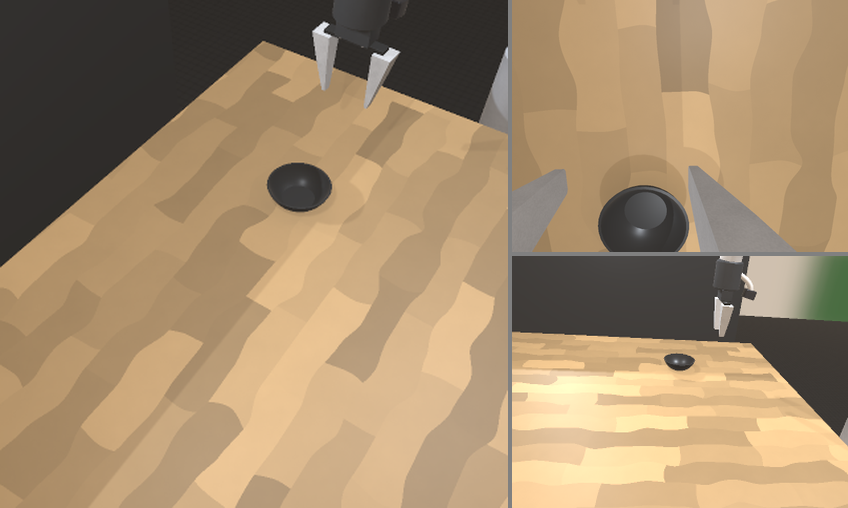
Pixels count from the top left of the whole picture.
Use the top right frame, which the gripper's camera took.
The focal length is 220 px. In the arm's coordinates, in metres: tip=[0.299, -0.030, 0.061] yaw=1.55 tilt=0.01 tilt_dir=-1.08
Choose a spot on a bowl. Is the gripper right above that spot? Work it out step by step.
Bowl: at (643, 221)
Spot straight below the gripper: (645, 120)
Offset right in the image ≈ -0.005 m
Offset up in the image ≈ -0.123 m
Image right, in the arm's axes = (cos(yaw), sin(yaw)) = (cos(1.55), sin(1.55)) = (0.021, 1.000)
Image up, in the arm's axes = (-sin(yaw), cos(yaw)) = (-1.000, 0.021)
Move = offset right × image right + offset up × image up = -0.005 × (0.021, 1.000) + (-0.123) × (-1.000, 0.021) = (0.123, -0.008) m
Goal = tip + move = (0.299, -0.030) + (0.123, -0.008) = (0.422, -0.038) m
Distance to move = √(0.123² + (-0.008)²) = 0.123 m
Lined up (within 0.02 m)? 0.123 ≥ 0.02, so no
